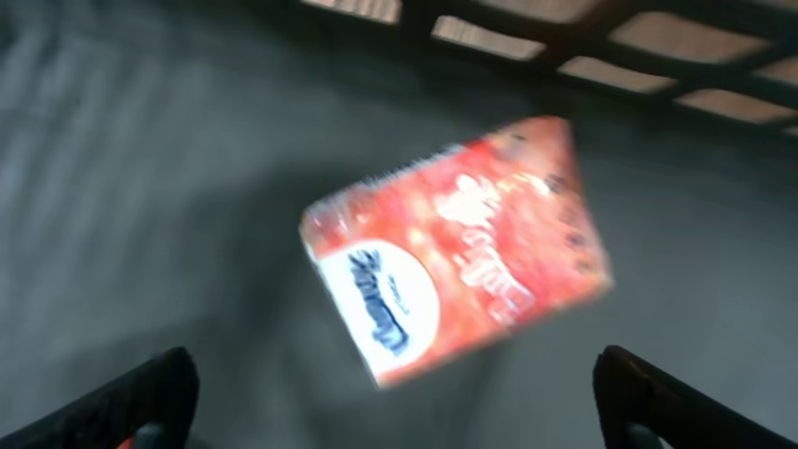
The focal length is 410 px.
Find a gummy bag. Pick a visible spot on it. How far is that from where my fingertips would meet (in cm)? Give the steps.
Where the fingertips would meet: at (395, 368), depth ≈ 9.5 cm
Gummy bag: at (455, 250), depth ≈ 10.9 cm
Ahead = object depth - fingertip depth = 10.9 - 9.5 = 1.4 cm
Right of the fingertips ≈ 1.6 cm
Down from the fingertips ≈ -2.7 cm
Total distance = √(ahead² + right² + down²) = √(1.4² + 1.6² + (-2.7)²) = 3.4 cm
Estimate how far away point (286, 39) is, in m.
0.12
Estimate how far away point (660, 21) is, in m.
0.08
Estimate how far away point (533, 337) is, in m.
0.14
